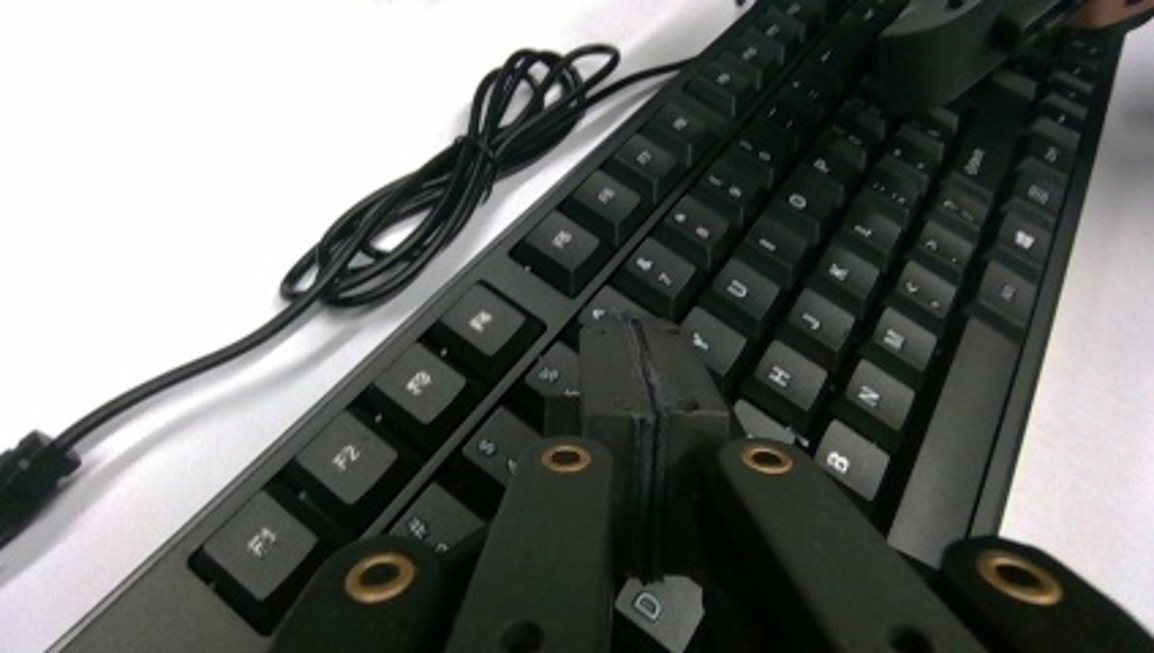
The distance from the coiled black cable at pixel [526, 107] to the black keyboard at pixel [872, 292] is 0.116m.
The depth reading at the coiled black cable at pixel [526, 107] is 0.187m.
